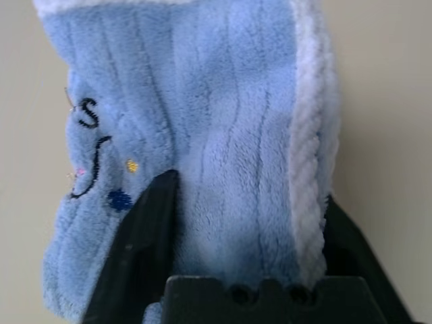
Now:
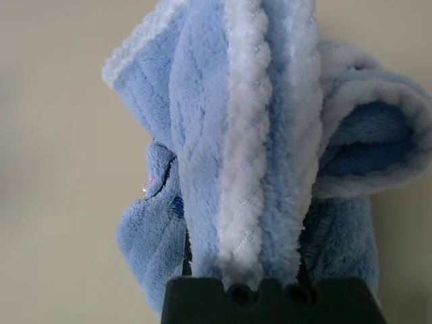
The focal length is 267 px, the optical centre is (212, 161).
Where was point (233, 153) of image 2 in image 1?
moved
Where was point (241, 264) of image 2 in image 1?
moved
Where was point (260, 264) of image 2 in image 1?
moved
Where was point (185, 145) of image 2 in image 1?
moved
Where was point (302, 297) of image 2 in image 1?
on the gripper
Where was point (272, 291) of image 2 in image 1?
on the gripper
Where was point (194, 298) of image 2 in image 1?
on the gripper
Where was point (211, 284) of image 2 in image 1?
on the gripper
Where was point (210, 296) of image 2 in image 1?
on the gripper
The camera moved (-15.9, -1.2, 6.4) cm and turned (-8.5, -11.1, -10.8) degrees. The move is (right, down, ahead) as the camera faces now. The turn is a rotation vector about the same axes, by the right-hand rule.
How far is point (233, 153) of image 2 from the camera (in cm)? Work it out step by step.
In image 1: it moved, so can't triangulate
Depth by eye ≈ 7.2 cm
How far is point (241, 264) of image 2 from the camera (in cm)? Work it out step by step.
In image 1: it moved, so can't triangulate
Depth by eye ≈ 7.0 cm
